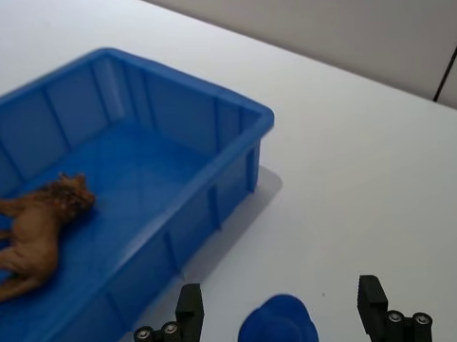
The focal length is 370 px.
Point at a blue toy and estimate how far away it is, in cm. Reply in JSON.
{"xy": [278, 335], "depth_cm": 18.9}
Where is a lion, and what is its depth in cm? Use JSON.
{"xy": [27, 238], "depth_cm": 23.7}
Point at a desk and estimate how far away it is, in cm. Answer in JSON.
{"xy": [394, 186], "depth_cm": 33.1}
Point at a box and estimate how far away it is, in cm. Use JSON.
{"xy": [216, 107], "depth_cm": 29.4}
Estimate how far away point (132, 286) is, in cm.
21.1
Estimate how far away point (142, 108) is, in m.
0.343
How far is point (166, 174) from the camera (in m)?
0.321
